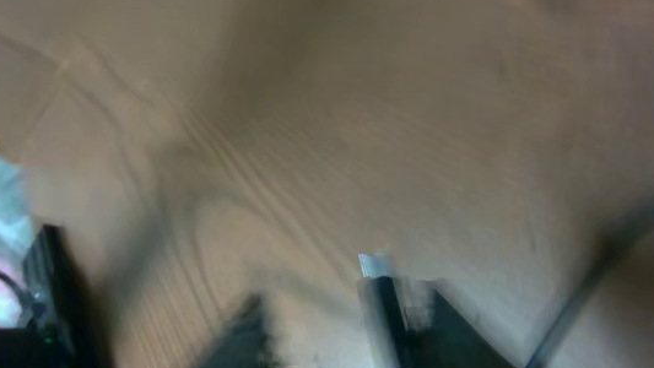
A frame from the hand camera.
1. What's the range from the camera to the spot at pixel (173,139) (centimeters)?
39.1
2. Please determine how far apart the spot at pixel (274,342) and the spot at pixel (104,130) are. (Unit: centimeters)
40.7
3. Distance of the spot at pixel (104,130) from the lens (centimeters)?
51.2
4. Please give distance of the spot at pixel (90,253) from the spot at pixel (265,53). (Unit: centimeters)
29.4
